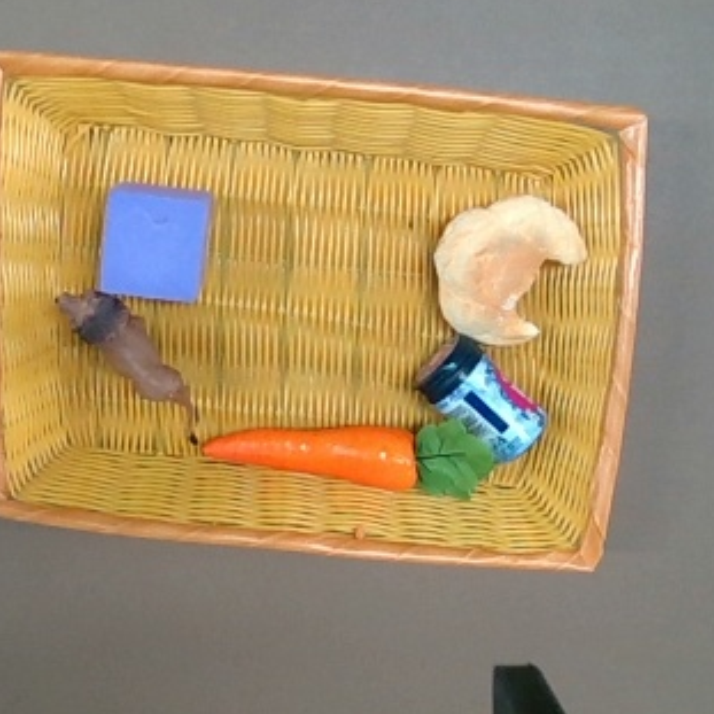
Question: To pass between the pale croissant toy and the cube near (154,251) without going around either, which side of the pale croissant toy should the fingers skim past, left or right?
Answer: left

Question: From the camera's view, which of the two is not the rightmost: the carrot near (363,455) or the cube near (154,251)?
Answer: the cube

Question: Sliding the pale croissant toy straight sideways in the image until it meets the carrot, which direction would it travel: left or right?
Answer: left

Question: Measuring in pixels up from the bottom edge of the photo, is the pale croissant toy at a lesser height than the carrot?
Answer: no

